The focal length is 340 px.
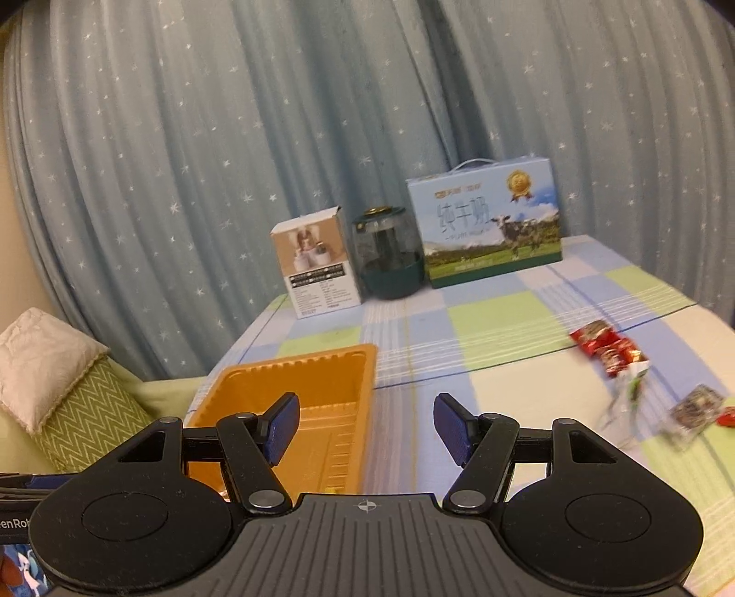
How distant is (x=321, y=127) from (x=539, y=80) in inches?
21.47

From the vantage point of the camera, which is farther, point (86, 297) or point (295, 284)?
point (86, 297)

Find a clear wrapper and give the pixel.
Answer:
(627, 390)

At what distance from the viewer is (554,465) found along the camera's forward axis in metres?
0.063

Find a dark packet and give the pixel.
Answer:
(696, 406)

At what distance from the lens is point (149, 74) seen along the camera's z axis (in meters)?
0.644

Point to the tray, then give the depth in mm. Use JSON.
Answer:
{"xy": [294, 381], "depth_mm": 419}

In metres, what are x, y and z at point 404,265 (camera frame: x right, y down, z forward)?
(0.070, -0.096, 0.626)

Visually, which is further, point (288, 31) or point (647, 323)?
point (288, 31)

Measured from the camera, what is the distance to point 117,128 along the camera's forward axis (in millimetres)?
743

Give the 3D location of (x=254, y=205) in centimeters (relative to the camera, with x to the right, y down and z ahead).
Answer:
(-29.0, -29.0, 82.2)

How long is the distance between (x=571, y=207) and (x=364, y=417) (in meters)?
0.753

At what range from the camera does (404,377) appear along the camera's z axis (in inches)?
16.95

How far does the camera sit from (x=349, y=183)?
0.822 m

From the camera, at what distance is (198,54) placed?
0.619m

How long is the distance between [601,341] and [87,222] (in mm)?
1461

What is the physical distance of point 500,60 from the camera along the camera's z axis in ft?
1.942

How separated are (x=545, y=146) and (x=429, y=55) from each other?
34.5 cm

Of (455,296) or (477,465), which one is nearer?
(477,465)

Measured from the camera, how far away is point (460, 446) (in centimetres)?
9.9
